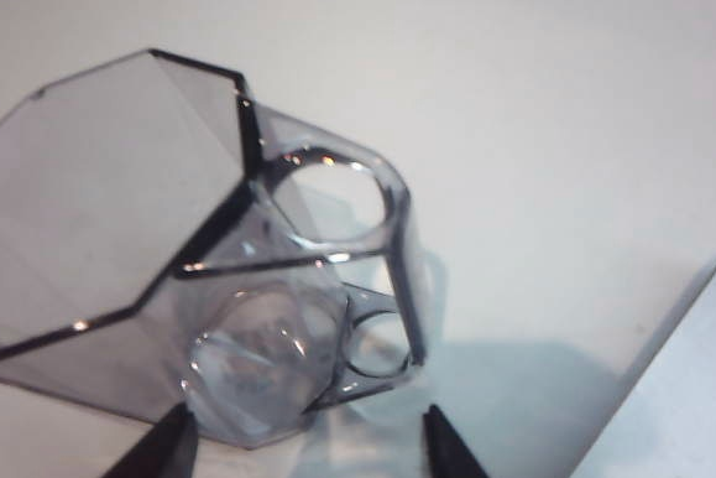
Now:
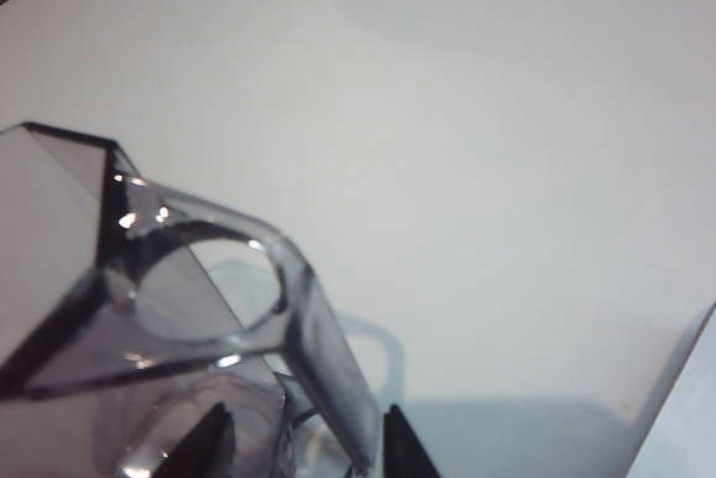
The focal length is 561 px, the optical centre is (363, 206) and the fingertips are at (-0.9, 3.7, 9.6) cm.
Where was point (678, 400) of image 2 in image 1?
[689, 324]
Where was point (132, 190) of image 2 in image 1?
[259, 115]
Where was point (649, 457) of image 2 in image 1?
[659, 367]
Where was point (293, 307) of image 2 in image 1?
[397, 219]
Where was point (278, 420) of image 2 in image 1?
[341, 319]
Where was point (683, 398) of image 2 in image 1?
[694, 323]
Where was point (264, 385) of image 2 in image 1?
[326, 292]
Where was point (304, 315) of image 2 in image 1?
[404, 226]
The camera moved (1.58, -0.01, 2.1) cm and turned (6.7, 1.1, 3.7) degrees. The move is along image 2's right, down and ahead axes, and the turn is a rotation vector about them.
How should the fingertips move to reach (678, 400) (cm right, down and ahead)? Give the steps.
In image 1: (689, 324)
Lens distortion: small
Corrected for the turn = (689, 324) rotated by (-6.7, -1.1, -3.7) degrees = (693, 371)
Shift in y = 371 - 400 = -29 px
Pixels from centre = 371 - 206 = 165 px
Depth = (focal length · move down - pixels from centre · move ahead) / shift = (561 · (-0.01) - 165 · 2.1) / (-29) = (-5.61 - 346.5) / (-29) = -352.11 / (-29) = 12.1 cm
Right of the camera = (x - centre x) · depth / focal length = (678 - 363) · 12.1 / 561 = 6.8 cm
Down from the camera = (y - centre y) · depth / focal length = (400 - 206) · 12.1 / 561 = 4.2 cm
From the fingertips = (right, down, depth) - fingertips = (6.8, 4.2, 12.1) - (-0.9, 3.7, 9.6) = (7.7, 0.5, 2.5) cm
Would the fingertips close on that exact spot? no
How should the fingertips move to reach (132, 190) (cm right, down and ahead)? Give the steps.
In image 1: (259, 115)
Lens distortion: small
Corrected for the turn = (259, 115) rotated by (-6.7, -1.1, -3.7) degrees = (246, 188)
Shift in x = 246 - 132 = 114 px
Pixels from centre = 246 - 363 = -117 px
Depth = (focal length · move right - pixels from centre · move ahead) / shift = (561 · 1.58 - (-117) · 2.1) / 114 = (886.38 - (-245.7)) / 114 = 1132.08 / 114 = 9.9 cm
Right of the camera = (x - centre x) · depth / focal length = (132 - 363) · 9.9 / 561 = -4.1 cm
Down from the camera = (y - centre y) · depth / focal length = (190 - 206) · 9.9 / 561 = -0.3 cm
From the fingertips = (right, down, depth) - fingertips = (-4.1, -0.3, 9.9) - (-0.9, 3.7, 9.6) = (-3.2, -4.0, 0.3) cm
Would the fingertips close on that exact spot? no
